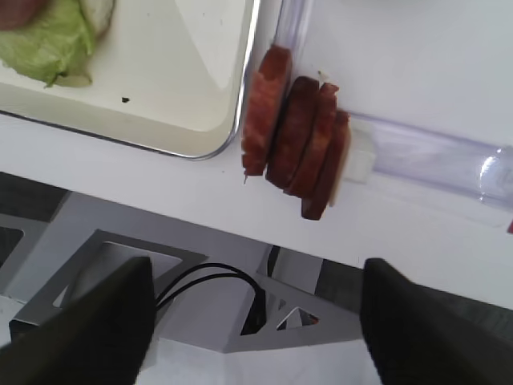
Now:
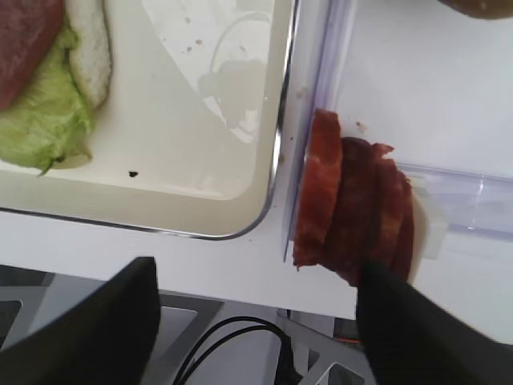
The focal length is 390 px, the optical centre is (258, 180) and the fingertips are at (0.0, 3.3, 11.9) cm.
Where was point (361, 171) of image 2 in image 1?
[304, 98]
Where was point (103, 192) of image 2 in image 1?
[99, 112]
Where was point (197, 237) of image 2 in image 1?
[176, 156]
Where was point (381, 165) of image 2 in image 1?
[323, 97]
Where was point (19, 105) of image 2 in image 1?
[34, 24]
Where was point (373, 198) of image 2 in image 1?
[309, 119]
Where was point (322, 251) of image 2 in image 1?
[264, 159]
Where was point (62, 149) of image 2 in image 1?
[66, 65]
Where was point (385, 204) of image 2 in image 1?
[317, 122]
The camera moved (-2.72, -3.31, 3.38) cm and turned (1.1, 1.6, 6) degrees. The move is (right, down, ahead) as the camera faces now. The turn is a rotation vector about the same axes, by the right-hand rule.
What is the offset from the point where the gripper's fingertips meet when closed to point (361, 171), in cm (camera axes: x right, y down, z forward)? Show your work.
Same point in image 1: (304, 98)
Lens distortion: small
Without the rotation = (304, 98) rotated by (-1.1, -1.6, -6) degrees = (284, 102)
Disparity in x = 284 − 361 = -77 px
Pixels from centre = 284 − 258 = 26 px
Depth = (focal length × move right − pixels from centre × move ahead) ÷ disparity = (390 × (-2.72) − 26 × 3.38) ÷ (-77) = (-1060.8 − 87.88) ÷ (-77) = -1148.68 ÷ (-77) = 14.9 cm
Right of the camera = (x − centre x) × depth ÷ focal length = (361 − 258) × 14.9 ÷ 390 = 3.9 cm
Down from the camera = (y − centre y) × depth ÷ focal length = (171 − 180) × 14.9 ÷ 390 = -0.3 cm
Offset = (right, down, depth) − fingertips = (3.9, -0.3, 14.9) − (0.0, 3.3, 11.9) = (3.9, -3.6, 3.0) cm
Would closing now pinch that exact spot? no
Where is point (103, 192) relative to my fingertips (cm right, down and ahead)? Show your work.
Same point in image 1: (99, 112)
Lens distortion: small
Without the rotation = (99, 112) rotated by (-1.1, -1.6, -6) degrees = (81, 137)
Disparity in y = 137 − 192 = -55 px
Pixels from centre = 137 − 180 = -43 px
Depth = (focal length × move down − pixels from centre × move ahead) ÷ disparity = (390 × (-3.31) − (-43) × 3.38) ÷ (-55) = (-1290.9 − (-145.34)) ÷ (-55) = -1145.56 ÷ (-55) = 20.8 cm
Right of the camera = (x − centre x) × depth ÷ focal length = (103 − 258) × 20.8 ÷ 390 = -8.3 cm
Down from the camera = (y − centre y) × depth ÷ focal length = (192 − 180) × 20.8 ÷ 390 = 0.6 cm
Offset = (right, down, depth) − fingertips = (-8.3, 0.6, 20.8) − (0.0, 3.3, 11.9) = (-8.3, -2.7, 8.9) cm
Would closing now pinch that exact spot? no
